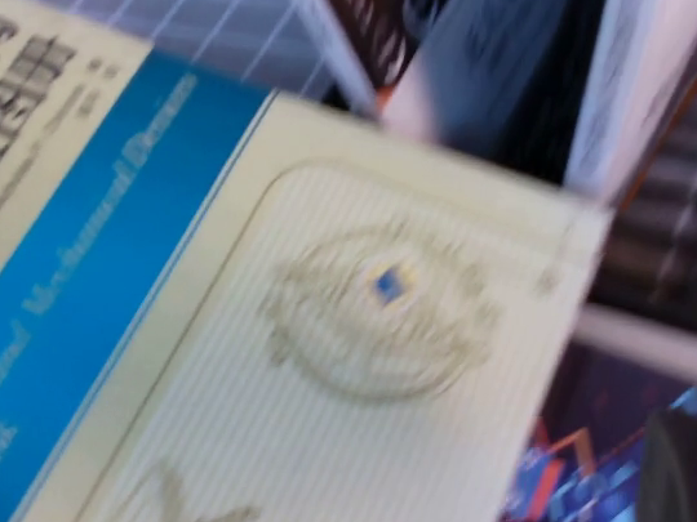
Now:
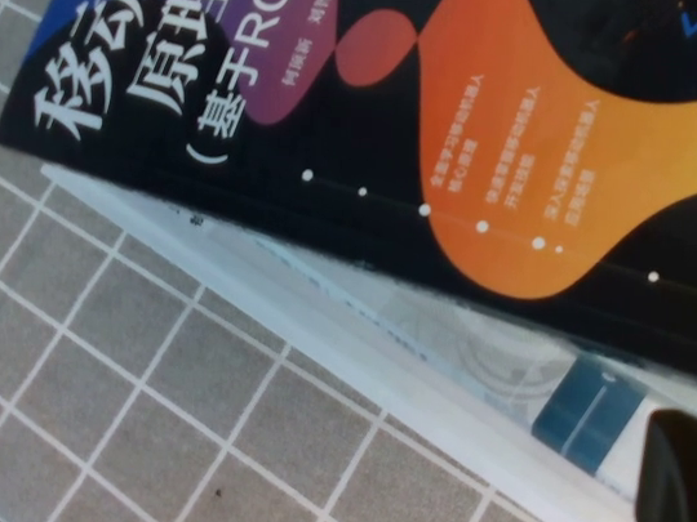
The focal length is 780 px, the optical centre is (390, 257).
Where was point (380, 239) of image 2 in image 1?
out of view
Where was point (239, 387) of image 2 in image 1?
out of view
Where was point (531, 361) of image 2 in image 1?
out of view
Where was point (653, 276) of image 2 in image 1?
out of view
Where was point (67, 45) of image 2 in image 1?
out of view
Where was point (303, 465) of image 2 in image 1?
out of view
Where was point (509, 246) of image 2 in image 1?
out of view
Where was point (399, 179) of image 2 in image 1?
out of view
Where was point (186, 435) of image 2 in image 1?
out of view
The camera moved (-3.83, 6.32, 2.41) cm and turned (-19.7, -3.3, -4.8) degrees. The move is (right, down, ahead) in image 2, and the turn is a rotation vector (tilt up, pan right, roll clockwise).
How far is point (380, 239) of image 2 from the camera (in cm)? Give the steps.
Same point in image 1: out of view, so can't triangulate
Estimated depth ≈ 21.7 cm
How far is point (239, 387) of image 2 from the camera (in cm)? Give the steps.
Same point in image 1: out of view, so can't triangulate
Estimated depth ≈ 30.5 cm
